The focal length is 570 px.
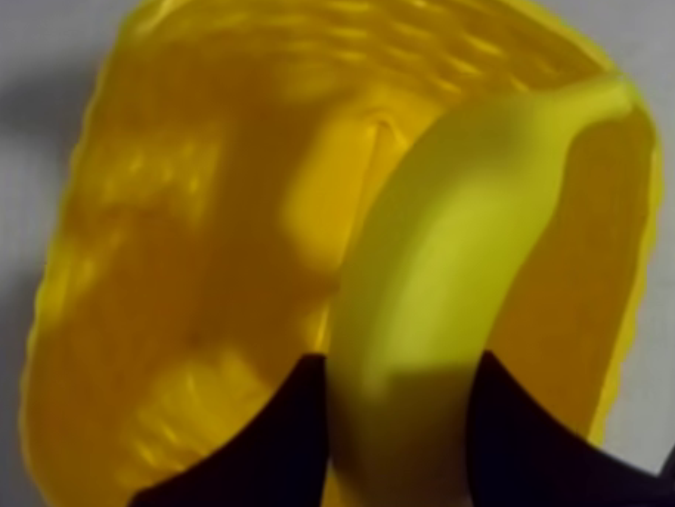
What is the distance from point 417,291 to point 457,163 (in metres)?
0.026

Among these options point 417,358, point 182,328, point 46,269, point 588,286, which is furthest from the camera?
point 182,328

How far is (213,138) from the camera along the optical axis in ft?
0.808

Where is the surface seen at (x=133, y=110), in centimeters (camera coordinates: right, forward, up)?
(-7.1, 18.6, 5.0)

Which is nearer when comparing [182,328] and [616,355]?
[616,355]

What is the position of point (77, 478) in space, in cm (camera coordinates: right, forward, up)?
(-9.2, 17.4, -7.7)

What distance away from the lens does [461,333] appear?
108mm

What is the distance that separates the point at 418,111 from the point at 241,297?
0.400ft

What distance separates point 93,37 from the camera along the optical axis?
0.272 m

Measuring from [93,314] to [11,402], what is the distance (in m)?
0.123

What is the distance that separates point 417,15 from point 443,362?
0.456ft

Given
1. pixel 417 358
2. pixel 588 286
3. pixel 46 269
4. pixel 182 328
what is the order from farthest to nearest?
pixel 182 328, pixel 588 286, pixel 46 269, pixel 417 358

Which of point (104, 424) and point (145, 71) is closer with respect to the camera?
point (145, 71)

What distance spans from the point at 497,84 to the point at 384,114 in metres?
0.062

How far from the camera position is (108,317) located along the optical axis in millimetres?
211

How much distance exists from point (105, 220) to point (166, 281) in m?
0.058

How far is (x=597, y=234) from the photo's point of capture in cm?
19.1

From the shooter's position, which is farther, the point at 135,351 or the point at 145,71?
the point at 135,351

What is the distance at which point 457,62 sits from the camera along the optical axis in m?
0.222

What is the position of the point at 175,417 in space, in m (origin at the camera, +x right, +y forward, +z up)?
(-0.077, 0.254, -0.076)

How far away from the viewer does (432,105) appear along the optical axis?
264 millimetres

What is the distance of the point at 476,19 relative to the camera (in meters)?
0.184

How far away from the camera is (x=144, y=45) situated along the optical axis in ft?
0.554
